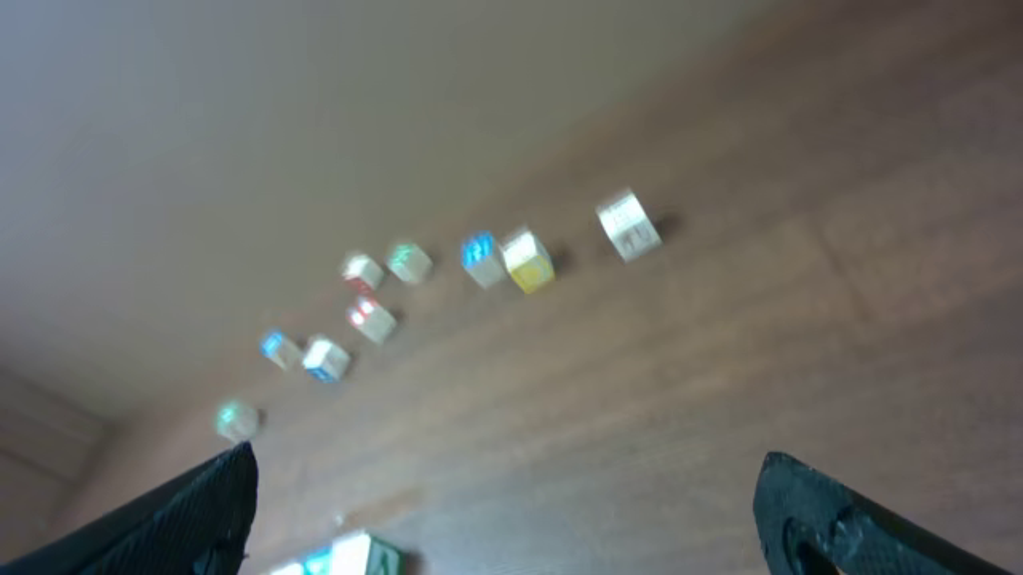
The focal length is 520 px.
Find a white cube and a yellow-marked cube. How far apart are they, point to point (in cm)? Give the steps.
White cube: pixel (627, 224), depth ≈ 37.1 cm
Yellow-marked cube: pixel (528, 261), depth ≈ 41.8 cm
Difference in the image plane ≈ 7.3 cm
Depth difference = 41.8 - 37.1 = 4.7 cm
Straight-line distance = sqrt(difference in the image plane^2 + depth difference^2) = sqrt(7.3^2 + 4.7^2) = 8.7 cm
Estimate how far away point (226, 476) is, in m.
0.085
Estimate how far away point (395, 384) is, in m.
0.462
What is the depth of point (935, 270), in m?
0.248
